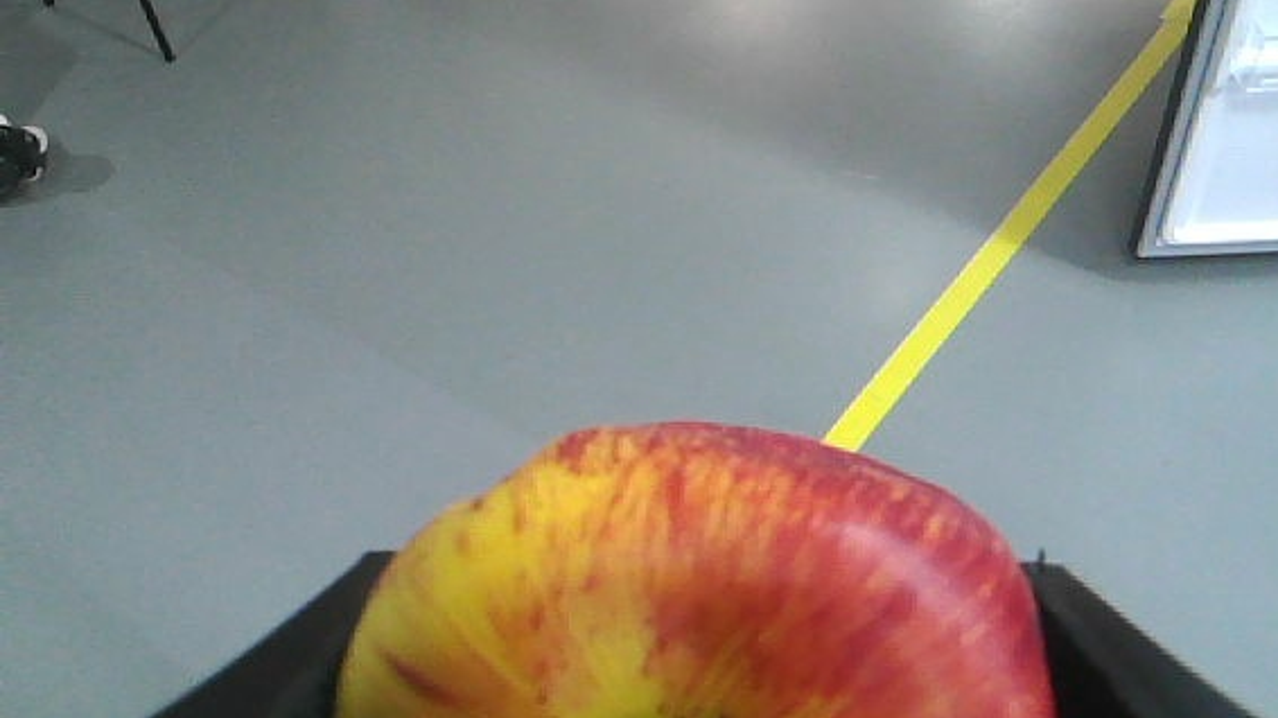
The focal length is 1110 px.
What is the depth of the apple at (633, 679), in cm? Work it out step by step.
Real span ≈ 6.0 cm
Endpoints: (339, 679), (1048, 679)
Apparent span = 1048 − 339 = 709 px
Distance from the camera = focal length × real span / apparent span = 1110 × 6.0 / 709 = 9.4 cm
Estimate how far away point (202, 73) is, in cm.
249.2
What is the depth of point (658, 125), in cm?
224.6
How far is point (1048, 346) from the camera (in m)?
1.752
